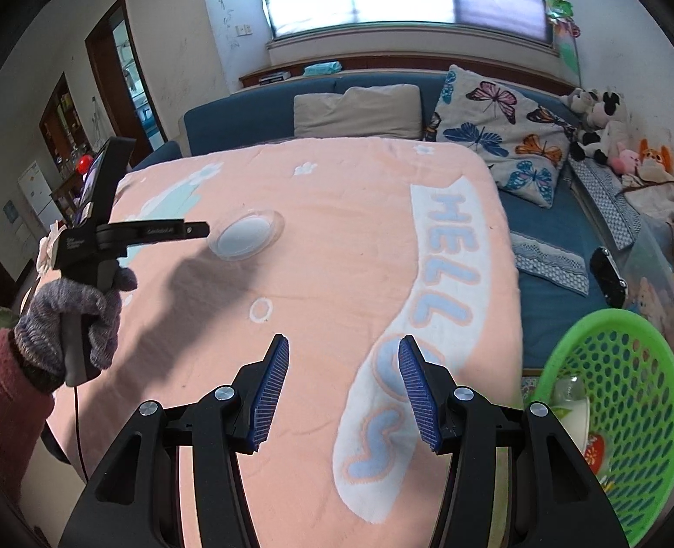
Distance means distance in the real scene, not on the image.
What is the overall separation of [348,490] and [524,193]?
3.267ft

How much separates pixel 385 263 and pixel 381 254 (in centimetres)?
1.4

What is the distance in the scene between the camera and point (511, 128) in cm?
75.0

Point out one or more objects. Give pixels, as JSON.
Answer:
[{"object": "green mesh basket", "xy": [619, 411]}]

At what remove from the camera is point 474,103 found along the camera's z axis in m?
0.77

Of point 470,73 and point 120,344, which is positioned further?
point 470,73

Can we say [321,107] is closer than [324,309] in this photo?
No

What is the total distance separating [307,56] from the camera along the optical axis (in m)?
1.46

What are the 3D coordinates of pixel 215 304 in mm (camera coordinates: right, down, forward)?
(-130, 33, 266)

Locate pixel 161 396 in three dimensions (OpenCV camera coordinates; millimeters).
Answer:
(-171, 118, 199)

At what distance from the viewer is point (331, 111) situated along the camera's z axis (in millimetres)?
1013

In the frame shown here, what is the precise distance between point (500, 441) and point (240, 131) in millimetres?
1606

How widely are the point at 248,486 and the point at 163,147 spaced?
6.334 feet

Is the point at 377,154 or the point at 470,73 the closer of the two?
the point at 377,154

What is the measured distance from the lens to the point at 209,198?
0.43 metres

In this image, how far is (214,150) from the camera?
1410 millimetres

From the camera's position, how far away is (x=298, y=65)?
3.928 feet

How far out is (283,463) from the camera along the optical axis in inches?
6.17
